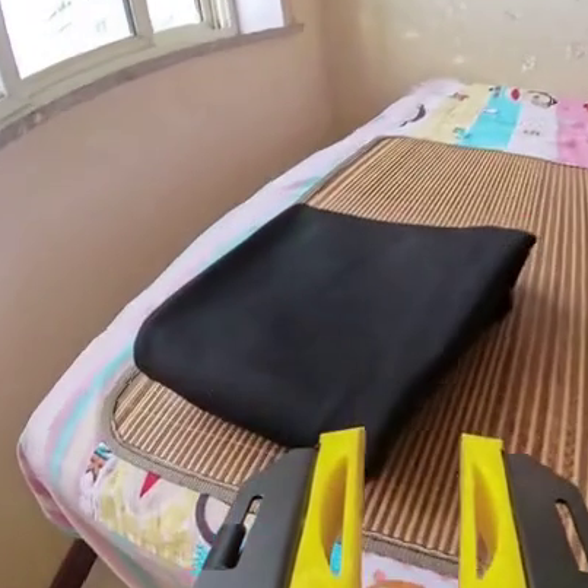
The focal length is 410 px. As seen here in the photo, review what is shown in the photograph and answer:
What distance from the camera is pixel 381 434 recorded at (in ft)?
0.869

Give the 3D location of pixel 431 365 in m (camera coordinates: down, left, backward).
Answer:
(0.051, -0.102, -0.296)

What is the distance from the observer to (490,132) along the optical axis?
0.976 meters

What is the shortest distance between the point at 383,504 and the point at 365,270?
24.2 centimetres

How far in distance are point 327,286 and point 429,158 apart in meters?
0.552

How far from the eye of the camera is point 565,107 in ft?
3.865

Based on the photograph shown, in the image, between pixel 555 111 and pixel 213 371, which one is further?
pixel 555 111

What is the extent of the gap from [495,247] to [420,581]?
0.317m

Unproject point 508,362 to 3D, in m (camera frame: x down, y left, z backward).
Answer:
(0.060, -0.212, -0.371)

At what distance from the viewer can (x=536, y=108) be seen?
1.157m

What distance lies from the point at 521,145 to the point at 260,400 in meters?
0.912

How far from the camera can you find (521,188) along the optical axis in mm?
691

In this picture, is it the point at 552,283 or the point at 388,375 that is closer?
the point at 388,375

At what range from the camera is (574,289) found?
0.444m

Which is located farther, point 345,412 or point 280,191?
point 280,191

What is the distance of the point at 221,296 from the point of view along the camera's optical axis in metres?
0.448

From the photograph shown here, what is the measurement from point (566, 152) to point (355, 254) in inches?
29.01

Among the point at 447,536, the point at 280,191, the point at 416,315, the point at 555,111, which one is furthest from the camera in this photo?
the point at 555,111

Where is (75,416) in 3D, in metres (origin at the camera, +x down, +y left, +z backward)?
(0.117, 0.258, -0.444)

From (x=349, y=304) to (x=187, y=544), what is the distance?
0.851ft

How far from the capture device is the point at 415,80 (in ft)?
5.106

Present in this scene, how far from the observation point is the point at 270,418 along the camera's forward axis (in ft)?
0.996

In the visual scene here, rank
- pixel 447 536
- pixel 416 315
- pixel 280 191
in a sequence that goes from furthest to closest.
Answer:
pixel 280 191 > pixel 416 315 > pixel 447 536
